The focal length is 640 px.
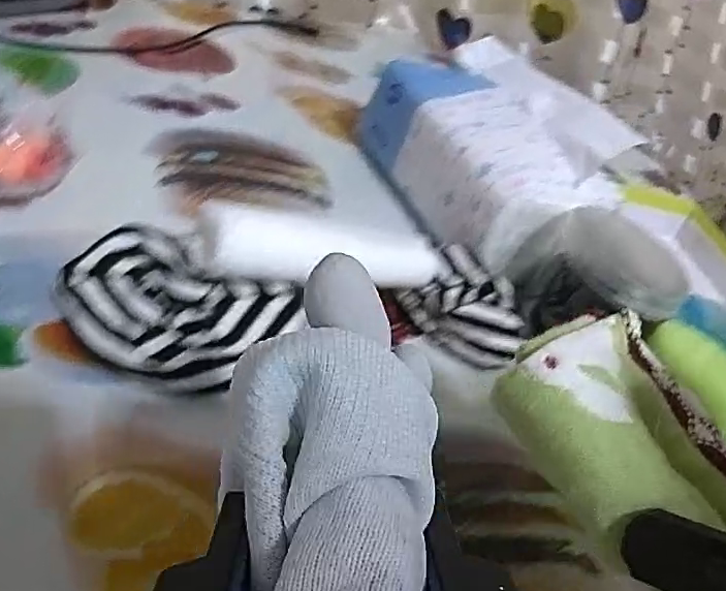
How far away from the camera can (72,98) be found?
13.69 inches

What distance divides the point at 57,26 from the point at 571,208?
1.325ft

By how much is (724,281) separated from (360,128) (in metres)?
0.289

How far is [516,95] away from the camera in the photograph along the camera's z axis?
1.124ft

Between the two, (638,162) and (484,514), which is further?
(638,162)

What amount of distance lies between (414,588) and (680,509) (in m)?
0.090

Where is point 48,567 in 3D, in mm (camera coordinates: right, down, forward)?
(-89, 76, 153)

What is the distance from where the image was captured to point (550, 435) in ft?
0.513

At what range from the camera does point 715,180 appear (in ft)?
3.184

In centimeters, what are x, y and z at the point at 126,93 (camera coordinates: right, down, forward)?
(-14.7, -13.0, 37.0)

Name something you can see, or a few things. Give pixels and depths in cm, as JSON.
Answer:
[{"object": "held glove", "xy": [341, 502], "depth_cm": 9.0}]

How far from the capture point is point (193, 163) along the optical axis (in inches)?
12.86

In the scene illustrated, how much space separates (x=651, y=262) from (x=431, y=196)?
0.386ft

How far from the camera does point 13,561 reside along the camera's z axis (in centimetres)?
15.0

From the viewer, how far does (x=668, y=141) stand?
0.904 meters

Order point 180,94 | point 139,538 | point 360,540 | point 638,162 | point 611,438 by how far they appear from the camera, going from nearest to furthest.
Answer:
point 360,540
point 611,438
point 139,538
point 180,94
point 638,162

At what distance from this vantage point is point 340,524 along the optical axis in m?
0.088
